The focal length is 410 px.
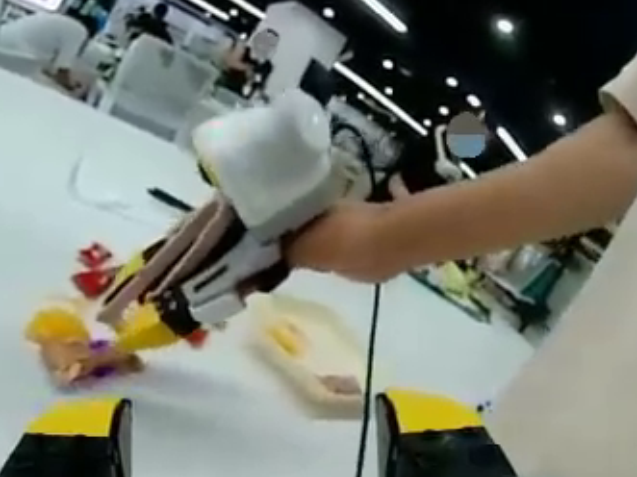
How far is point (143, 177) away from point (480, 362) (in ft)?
2.994

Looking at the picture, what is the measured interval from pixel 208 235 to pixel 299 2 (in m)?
5.962

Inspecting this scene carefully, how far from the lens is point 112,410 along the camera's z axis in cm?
9.2

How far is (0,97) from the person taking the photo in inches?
24.73

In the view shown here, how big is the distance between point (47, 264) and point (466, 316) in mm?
1327

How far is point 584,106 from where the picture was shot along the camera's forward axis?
3.884 m

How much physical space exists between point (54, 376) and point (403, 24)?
4.868m

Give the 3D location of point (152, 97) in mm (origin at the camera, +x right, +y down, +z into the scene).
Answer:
(-819, -712, 1843)

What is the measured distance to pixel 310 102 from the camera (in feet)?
0.723

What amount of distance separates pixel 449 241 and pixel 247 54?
413.0 centimetres

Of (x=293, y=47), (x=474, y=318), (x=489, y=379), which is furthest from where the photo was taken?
(x=293, y=47)

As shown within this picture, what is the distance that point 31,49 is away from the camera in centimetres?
147.2

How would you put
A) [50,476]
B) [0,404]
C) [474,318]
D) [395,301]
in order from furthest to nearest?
[474,318] → [395,301] → [0,404] → [50,476]

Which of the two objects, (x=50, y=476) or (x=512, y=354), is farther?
(x=512, y=354)

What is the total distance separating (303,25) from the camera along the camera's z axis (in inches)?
195.43

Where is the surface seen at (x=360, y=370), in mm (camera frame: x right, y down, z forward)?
(64, 185, 556)

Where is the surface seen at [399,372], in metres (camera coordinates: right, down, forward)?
(0.139, 0.220, 0.645)

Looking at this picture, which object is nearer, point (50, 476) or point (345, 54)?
point (50, 476)

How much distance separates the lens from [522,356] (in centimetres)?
135.4

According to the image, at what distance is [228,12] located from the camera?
5.179m

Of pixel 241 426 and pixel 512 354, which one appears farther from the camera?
pixel 512 354

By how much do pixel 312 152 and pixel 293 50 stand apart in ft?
17.555

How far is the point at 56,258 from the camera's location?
14.47 inches
